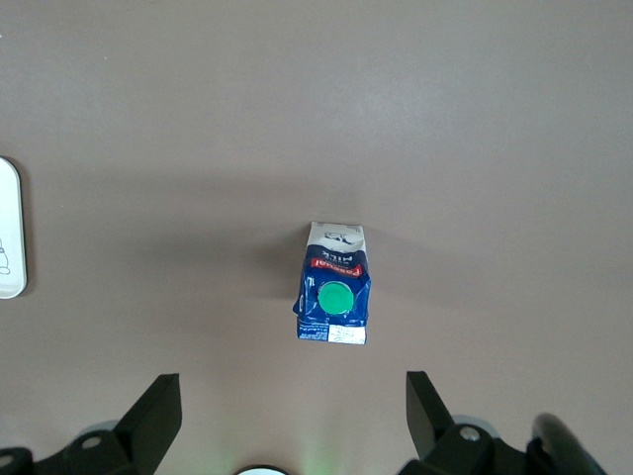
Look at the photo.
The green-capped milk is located 21.5 centimetres from the end effector's fingertips.
